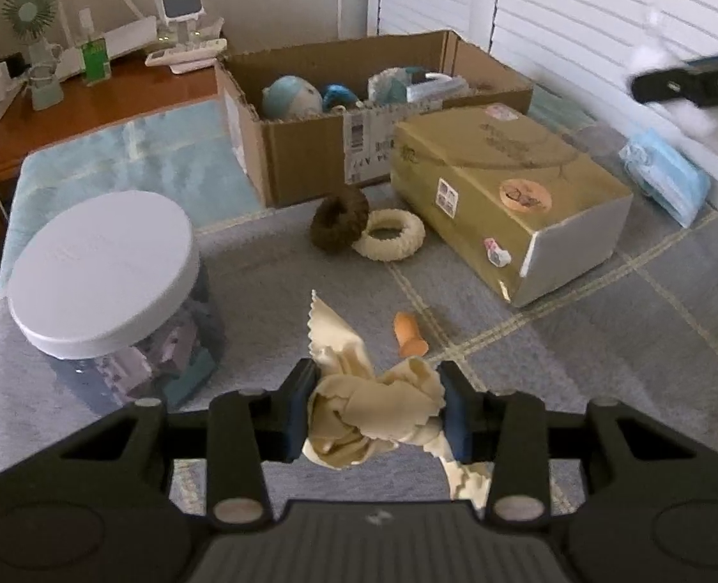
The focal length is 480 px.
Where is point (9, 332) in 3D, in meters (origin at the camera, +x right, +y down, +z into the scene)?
(-0.223, 0.030, 0.244)

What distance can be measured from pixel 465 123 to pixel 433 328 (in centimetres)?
13.7

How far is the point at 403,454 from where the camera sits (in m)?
0.207

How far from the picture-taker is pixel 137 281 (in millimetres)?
183

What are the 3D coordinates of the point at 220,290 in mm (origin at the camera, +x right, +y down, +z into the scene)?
(-82, 0, 273)

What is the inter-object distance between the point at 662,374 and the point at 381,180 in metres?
0.233

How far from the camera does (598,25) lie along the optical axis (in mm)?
404

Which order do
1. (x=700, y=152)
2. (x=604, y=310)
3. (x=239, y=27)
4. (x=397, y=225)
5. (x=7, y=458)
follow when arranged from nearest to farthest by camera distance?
(x=7, y=458) < (x=604, y=310) < (x=397, y=225) < (x=700, y=152) < (x=239, y=27)

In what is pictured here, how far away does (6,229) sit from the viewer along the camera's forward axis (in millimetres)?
540

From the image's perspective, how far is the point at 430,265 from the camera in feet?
0.943

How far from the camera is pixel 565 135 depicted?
0.399m

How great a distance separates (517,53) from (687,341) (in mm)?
450

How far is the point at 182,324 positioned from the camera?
0.670ft

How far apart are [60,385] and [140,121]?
29.9cm

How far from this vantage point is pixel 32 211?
324 millimetres

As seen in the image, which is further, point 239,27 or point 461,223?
point 239,27

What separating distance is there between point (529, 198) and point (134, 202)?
204 mm

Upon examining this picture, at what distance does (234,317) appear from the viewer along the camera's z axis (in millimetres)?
260

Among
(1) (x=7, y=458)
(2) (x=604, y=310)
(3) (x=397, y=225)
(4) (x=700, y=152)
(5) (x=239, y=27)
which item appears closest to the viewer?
(1) (x=7, y=458)

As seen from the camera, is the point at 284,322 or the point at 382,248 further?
the point at 382,248

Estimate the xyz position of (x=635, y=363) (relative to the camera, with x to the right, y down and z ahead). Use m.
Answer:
(0.155, 0.043, 0.234)

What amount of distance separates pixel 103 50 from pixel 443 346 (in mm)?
713

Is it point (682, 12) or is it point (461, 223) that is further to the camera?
point (682, 12)
